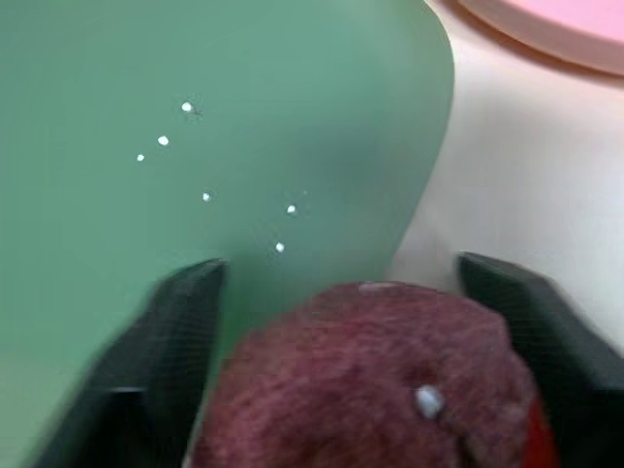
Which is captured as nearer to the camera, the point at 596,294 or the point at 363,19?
the point at 596,294

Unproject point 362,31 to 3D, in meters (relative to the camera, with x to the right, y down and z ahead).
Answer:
(0.019, -0.070, 0.133)

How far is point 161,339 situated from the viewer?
0.208 ft

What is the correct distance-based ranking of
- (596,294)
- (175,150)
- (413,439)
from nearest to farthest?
(413,439) → (596,294) → (175,150)

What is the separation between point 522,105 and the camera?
0.396 ft

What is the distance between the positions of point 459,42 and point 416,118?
0.114 feet

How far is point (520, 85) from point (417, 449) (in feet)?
0.384

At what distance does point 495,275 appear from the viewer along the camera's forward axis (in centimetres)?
8.3

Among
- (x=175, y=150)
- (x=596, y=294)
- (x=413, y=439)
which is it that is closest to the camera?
(x=413, y=439)

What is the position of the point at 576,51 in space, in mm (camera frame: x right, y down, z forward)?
(85, -57, 121)

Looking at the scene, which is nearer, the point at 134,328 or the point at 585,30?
the point at 134,328

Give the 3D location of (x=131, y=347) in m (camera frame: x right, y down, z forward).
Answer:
(-0.028, 0.018, 0.062)

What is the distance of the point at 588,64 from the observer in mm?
121

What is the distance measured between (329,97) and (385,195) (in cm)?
3.8

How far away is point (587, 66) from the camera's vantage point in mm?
122

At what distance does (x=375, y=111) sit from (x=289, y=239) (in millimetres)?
50

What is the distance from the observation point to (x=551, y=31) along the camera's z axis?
121 millimetres

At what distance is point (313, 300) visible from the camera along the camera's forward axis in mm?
76

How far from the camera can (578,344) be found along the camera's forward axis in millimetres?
63

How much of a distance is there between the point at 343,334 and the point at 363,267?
47mm

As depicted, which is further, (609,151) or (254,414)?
(609,151)

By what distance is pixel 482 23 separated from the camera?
132 millimetres

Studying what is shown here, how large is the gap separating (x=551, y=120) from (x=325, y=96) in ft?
0.232
